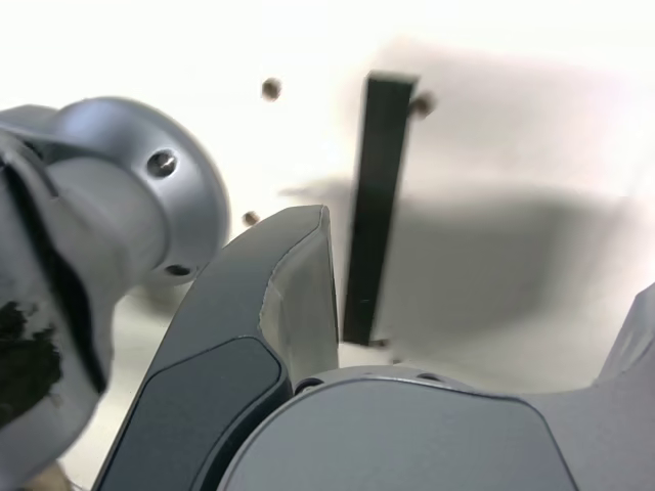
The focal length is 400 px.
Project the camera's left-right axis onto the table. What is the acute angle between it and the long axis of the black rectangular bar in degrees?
86
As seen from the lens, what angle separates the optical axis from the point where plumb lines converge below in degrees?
34
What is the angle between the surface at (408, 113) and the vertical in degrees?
90
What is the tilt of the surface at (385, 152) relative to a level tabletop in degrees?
0
